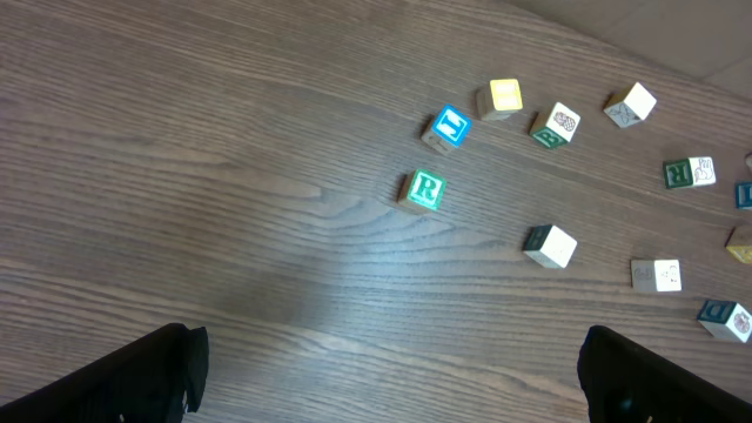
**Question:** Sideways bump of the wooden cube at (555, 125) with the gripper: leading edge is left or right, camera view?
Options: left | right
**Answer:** right

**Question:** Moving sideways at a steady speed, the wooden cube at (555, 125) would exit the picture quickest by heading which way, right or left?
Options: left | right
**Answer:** right

